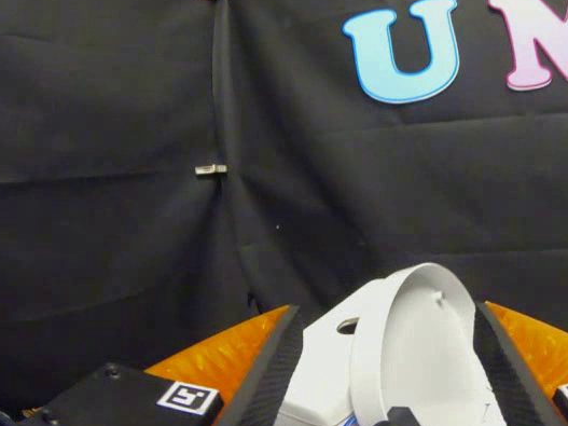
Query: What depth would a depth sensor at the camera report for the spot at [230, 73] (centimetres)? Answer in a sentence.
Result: Relative to the camera, the spot at [230, 73] sits at a depth of 112.8 cm.
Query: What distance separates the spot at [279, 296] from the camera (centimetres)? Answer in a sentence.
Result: Seen from the camera, the spot at [279, 296] lies at a depth of 114.7 cm.
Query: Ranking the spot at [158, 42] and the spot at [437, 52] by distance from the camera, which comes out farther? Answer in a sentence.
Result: Of the two, the spot at [158, 42] and the spot at [437, 52], the farther is the spot at [158, 42].
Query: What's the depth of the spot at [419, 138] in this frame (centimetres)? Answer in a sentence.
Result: The spot at [419, 138] is at a depth of 78.7 cm.
